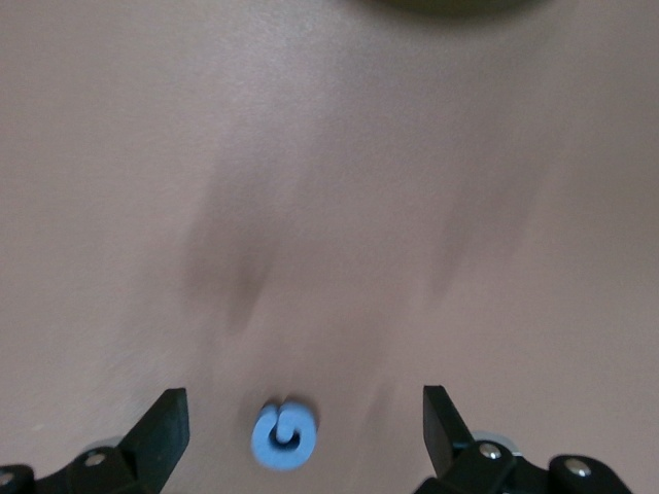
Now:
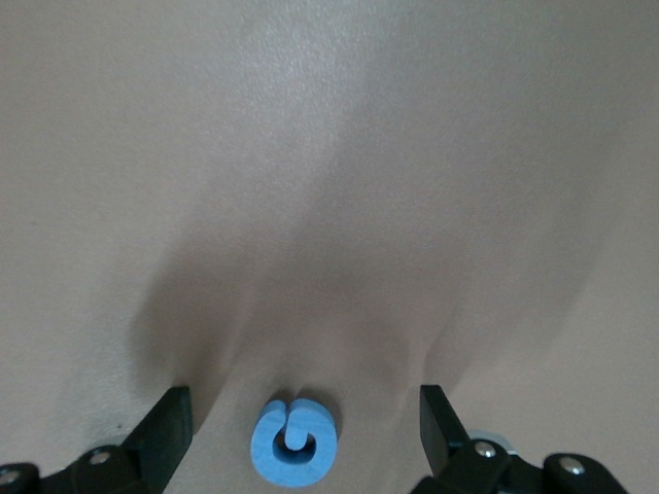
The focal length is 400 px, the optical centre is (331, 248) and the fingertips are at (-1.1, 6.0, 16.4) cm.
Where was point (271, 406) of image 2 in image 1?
[266, 409]
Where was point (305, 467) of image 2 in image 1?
[292, 454]
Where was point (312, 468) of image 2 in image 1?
[298, 454]
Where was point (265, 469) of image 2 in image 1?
[263, 458]
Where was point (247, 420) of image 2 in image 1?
[248, 421]
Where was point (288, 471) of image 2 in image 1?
[280, 458]
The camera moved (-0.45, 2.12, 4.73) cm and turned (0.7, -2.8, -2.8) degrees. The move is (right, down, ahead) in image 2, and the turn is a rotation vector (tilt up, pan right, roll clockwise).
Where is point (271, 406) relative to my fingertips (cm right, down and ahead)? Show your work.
In image 1: (266, 409)
Lens distortion: small
Corrected for the turn = (266, 409) rotated by (-0.7, 2.8, 2.8) degrees = (278, 411)
Parallax in x = 278 − 271 = 7 px, too small to triangulate
Depth ≈ 14.6 cm
Right of the camera = (x − centre x) × depth ÷ focal length = (271 − 331) × 14.6 ÷ 400 = -2.2 cm
Down from the camera = (y − centre y) × depth ÷ focal length = (406 − 248) × 14.6 ÷ 400 = 5.8 cm
From the fingertips = (right, down, depth) − fingertips = (-2.2, 5.8, 14.6) − (-1.1, 6.0, 16.4) = (-1.1, -0.2, -1.8) cm
Between the fingers? yes
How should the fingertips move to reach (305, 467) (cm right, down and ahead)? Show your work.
In image 1: (292, 454)
Lens distortion: small
Corrected for the turn = (292, 454) rotated by (-0.7, 2.8, 2.8) degrees = (301, 458)
Parallax in y = 458 − 467 = -9 px, too small to triangulate
Depth ≈ 14.5 cm
Right of the camera = (x − centre x) × depth ÷ focal length = (305 − 331) × 14.5 ÷ 400 = -0.9 cm
Down from the camera = (y − centre y) × depth ÷ focal length = (467 − 248) × 14.5 ÷ 400 = 7.9 cm
From the fingertips = (right, down, depth) − fingertips = (-0.9, 7.9, 14.5) − (-1.1, 6.0, 16.4) = (0.2, 1.9, -1.9) cm
Between the fingers? no
